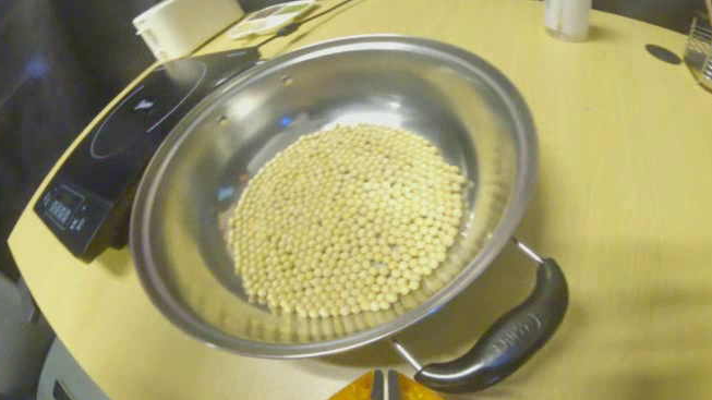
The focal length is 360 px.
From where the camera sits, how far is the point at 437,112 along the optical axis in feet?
0.865

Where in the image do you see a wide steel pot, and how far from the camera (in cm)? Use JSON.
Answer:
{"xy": [301, 118], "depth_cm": 31.2}

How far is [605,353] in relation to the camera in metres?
0.149

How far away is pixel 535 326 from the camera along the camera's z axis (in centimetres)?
12.8

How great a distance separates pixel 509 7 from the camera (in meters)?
0.448

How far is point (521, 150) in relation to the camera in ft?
0.567

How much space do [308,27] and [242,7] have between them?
0.924 ft

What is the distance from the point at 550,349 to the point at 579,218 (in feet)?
0.351

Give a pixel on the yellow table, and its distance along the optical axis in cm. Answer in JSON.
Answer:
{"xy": [671, 194], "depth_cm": 19.6}

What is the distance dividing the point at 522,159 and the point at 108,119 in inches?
19.68

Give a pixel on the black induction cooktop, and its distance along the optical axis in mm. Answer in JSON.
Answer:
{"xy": [127, 135], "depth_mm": 337}

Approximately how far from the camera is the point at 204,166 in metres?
0.280

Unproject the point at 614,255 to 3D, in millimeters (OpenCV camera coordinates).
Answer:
(172, 38, 185)

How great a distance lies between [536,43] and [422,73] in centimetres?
23.2

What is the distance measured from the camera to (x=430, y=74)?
25.6 centimetres

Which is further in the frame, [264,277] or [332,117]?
[332,117]

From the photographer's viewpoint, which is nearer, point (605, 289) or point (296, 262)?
point (605, 289)

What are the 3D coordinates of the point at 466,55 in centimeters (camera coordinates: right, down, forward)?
(7.9, -12.5, 23.3)

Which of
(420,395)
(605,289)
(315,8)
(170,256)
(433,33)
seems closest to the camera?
(420,395)

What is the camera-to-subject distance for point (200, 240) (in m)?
0.249

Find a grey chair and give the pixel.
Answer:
(5,347)
